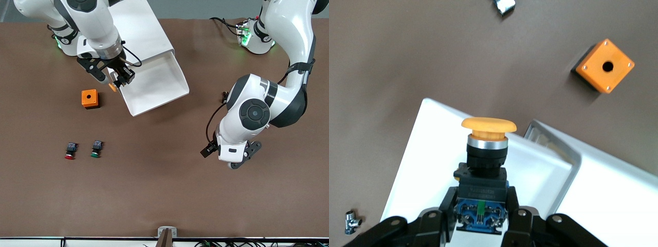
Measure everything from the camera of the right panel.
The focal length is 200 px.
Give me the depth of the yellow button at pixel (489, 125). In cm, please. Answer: The camera is 13.2 centimeters from the yellow button at pixel (489, 125).
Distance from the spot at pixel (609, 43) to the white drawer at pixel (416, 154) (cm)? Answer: ~39.6 centimeters
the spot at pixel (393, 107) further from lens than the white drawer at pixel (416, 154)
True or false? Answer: true
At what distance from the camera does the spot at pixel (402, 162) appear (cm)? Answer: That's 26.1 centimeters.
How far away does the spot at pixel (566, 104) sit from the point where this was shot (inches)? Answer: It's roughly 18.3 inches from the lens.
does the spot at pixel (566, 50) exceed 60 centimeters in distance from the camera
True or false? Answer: false
